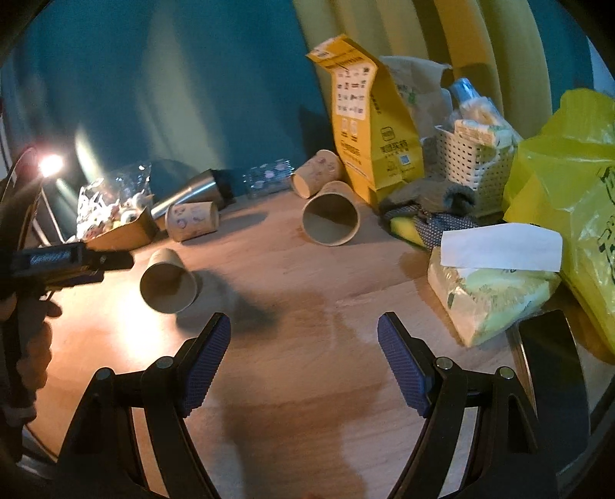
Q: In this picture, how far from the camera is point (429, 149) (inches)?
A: Approximately 12.0 inches
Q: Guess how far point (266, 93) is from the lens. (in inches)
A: Approximately 15.7 inches
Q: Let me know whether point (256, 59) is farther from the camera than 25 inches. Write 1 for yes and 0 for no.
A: 0
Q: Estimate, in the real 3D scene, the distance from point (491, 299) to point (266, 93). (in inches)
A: Approximately 19.4 inches
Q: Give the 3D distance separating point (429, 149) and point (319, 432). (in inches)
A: Approximately 15.0 inches
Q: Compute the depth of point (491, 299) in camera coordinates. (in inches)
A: Approximately 5.4 inches
